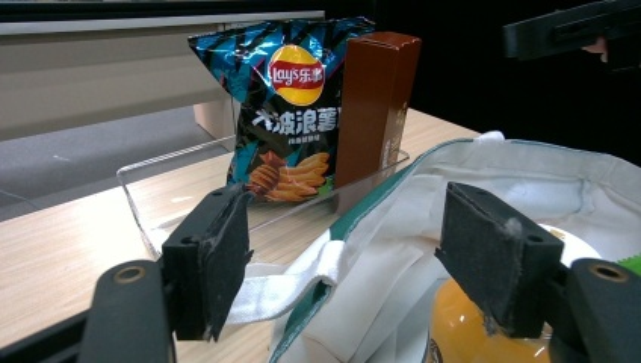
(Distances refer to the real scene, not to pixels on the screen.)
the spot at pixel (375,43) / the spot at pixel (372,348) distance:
0.24 meters.
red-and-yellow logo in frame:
True.
